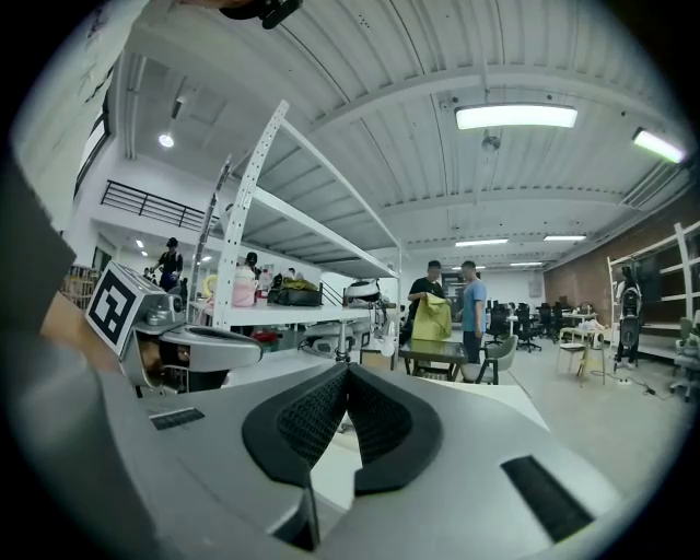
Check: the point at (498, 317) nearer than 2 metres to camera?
no
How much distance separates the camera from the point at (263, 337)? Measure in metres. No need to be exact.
1.4 metres
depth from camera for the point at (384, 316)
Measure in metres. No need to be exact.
1.4 metres
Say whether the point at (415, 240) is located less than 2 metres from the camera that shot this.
no
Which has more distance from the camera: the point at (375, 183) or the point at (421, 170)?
the point at (375, 183)
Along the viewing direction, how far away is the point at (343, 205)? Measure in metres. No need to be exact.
1.3 metres
